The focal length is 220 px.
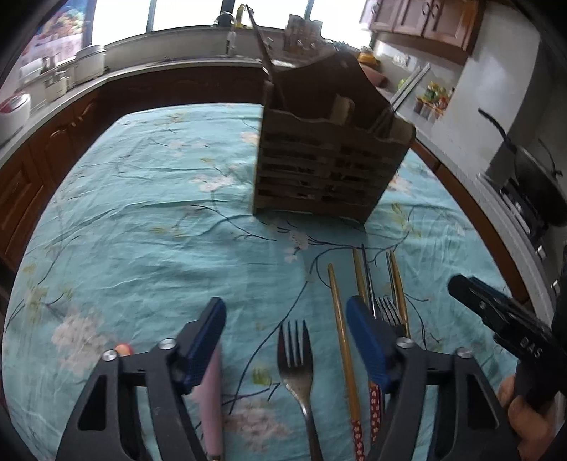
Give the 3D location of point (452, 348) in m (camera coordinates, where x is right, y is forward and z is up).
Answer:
(0.181, 0.166, -0.121)

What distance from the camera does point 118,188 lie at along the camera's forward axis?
0.804 feet

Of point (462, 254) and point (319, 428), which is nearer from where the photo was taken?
point (319, 428)

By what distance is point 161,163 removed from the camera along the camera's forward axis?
29.3cm

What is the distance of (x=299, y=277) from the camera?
0.662 ft

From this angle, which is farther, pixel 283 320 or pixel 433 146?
pixel 433 146

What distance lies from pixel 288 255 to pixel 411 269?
148mm

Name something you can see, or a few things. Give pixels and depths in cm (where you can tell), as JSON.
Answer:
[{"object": "table", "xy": [141, 213], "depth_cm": 22.1}, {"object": "fork", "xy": [295, 363]}, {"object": "slatted wooden utensil holder", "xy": [325, 166]}, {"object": "pink-handled utensil", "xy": [211, 401]}]

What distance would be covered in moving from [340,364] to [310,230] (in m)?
0.141

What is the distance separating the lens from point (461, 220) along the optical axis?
348mm

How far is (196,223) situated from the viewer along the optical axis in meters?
0.225

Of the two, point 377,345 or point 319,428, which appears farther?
point 319,428

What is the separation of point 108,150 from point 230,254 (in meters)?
0.336

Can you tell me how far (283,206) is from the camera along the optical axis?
0.253m

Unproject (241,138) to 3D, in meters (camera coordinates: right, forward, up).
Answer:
(-0.073, 0.368, 0.161)

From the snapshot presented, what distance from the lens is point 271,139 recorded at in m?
0.196

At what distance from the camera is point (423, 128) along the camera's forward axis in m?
0.718

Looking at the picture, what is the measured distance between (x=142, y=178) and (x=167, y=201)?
0.073 meters
